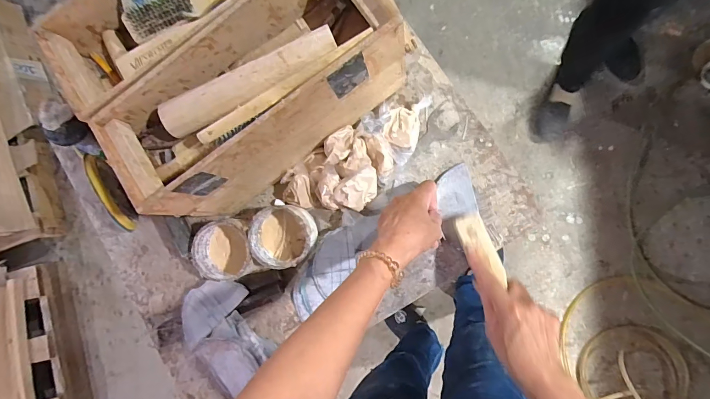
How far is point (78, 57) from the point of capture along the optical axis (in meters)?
0.402

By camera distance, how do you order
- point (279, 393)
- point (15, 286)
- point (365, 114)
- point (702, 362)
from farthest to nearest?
point (15, 286) > point (702, 362) > point (365, 114) > point (279, 393)

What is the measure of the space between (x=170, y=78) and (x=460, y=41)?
960mm

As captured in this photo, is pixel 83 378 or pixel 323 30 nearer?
pixel 323 30

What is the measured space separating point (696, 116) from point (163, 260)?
4.365 feet

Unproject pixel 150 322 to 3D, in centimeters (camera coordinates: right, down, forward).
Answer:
(-30.0, 18.0, 52.5)

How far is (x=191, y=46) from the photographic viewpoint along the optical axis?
1.160ft

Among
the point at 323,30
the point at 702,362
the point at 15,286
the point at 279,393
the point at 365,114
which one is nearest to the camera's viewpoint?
the point at 279,393

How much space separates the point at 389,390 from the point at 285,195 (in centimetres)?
38.5

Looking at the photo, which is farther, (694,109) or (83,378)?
(83,378)

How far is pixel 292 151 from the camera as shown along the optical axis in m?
0.465

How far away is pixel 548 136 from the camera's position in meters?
1.044

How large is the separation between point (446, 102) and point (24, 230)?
146.8 cm

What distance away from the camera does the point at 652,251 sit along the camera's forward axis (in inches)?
40.00

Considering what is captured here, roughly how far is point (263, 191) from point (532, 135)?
2.866ft

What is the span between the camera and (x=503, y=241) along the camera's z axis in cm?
46.1

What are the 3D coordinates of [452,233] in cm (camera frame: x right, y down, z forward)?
(12.8, 4.4, 47.2)

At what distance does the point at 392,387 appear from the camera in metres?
0.623

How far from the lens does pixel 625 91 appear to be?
1.014 metres

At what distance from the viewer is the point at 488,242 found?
1.438 ft

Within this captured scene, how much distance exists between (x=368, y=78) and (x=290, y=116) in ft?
0.312

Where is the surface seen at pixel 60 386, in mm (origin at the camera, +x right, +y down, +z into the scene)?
(-959, 609, 1167)
